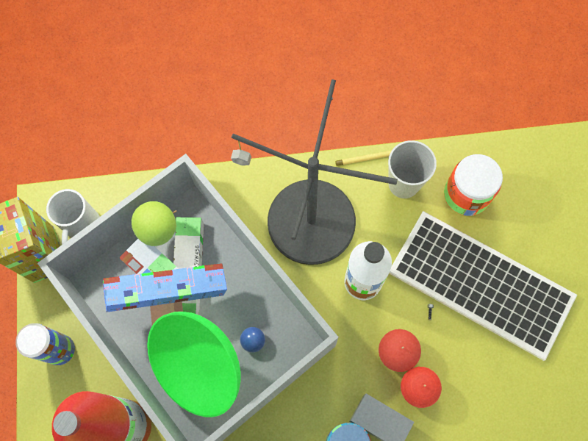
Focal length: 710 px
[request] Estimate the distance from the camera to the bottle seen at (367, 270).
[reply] 1.08 meters
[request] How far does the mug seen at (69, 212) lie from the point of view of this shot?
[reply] 1.28 meters
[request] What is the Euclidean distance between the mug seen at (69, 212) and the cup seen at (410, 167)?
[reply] 0.63 meters
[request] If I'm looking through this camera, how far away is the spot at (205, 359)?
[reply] 1.14 meters
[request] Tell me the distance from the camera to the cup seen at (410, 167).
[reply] 1.29 meters
